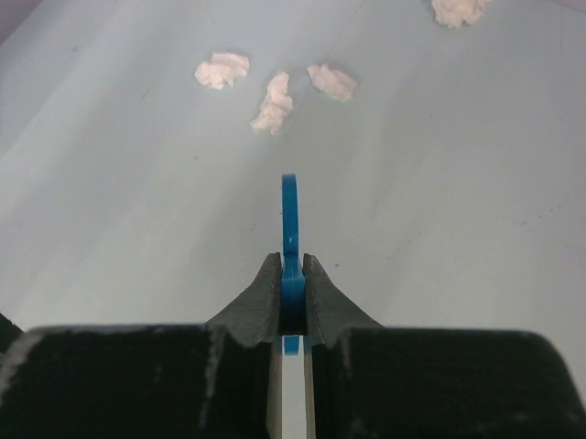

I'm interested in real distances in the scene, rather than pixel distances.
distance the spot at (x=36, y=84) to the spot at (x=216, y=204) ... 32.2cm.
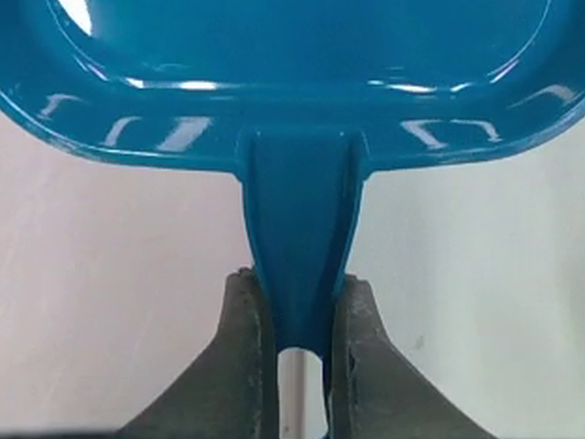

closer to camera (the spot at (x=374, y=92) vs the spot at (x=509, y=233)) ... The spot at (x=374, y=92).
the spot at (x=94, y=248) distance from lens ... 53.7cm.
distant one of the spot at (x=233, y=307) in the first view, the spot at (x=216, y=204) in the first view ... The spot at (x=216, y=204) in the first view.
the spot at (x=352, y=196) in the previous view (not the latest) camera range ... 41.5cm.
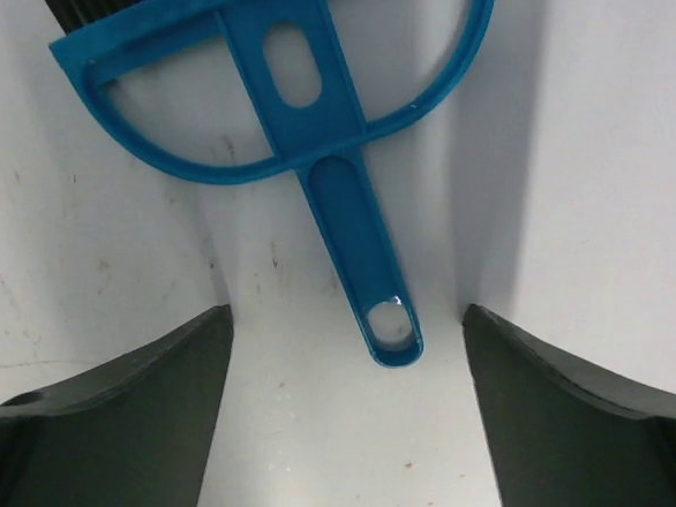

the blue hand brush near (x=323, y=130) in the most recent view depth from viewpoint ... 12.4cm.
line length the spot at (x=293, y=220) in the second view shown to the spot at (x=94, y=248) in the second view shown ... 43.7cm.
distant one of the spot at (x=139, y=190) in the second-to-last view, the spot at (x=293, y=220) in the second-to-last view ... The spot at (x=139, y=190) in the second-to-last view.
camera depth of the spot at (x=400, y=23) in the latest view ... 11.4cm.
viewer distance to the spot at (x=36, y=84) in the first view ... 49.0cm.
